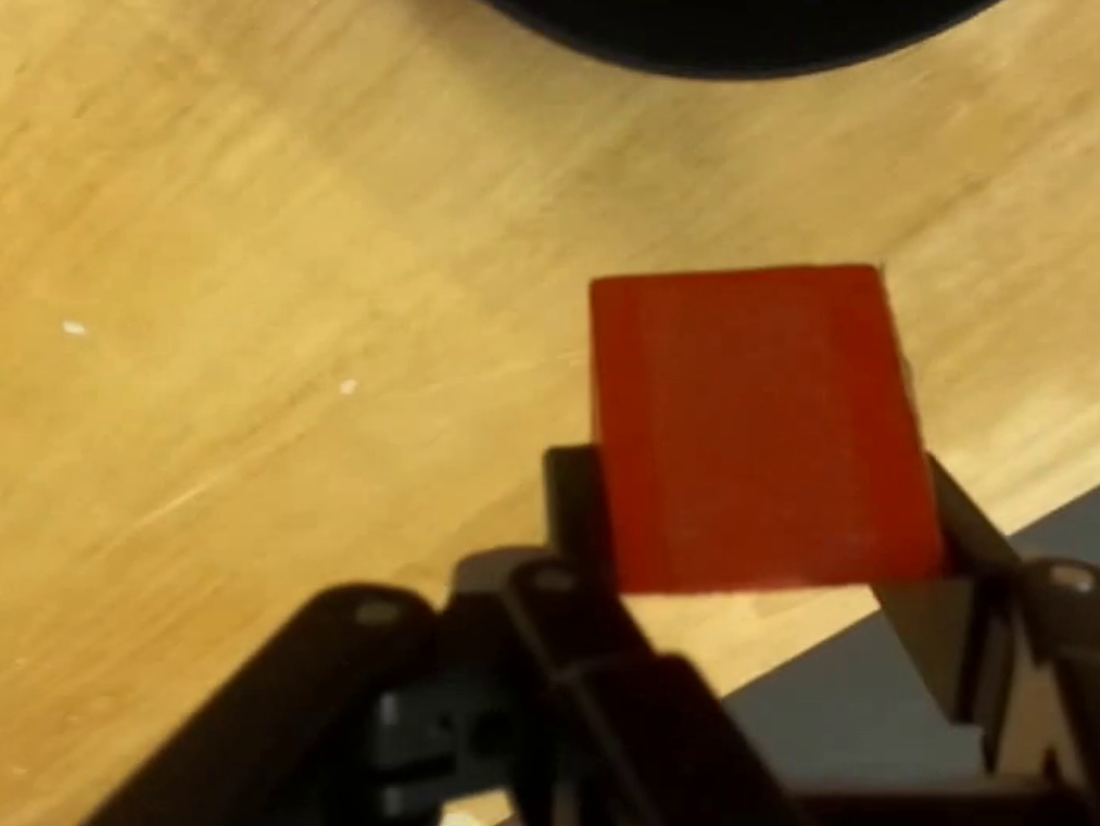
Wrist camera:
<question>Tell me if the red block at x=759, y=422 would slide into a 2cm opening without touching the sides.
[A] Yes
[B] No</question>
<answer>B</answer>
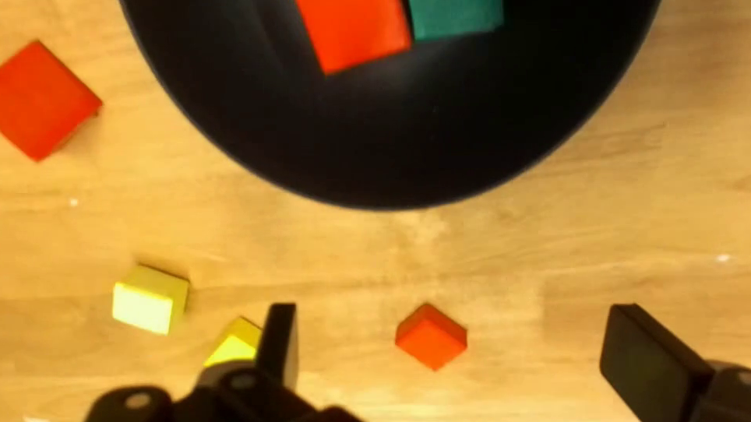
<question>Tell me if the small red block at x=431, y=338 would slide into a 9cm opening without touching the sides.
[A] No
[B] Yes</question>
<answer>B</answer>
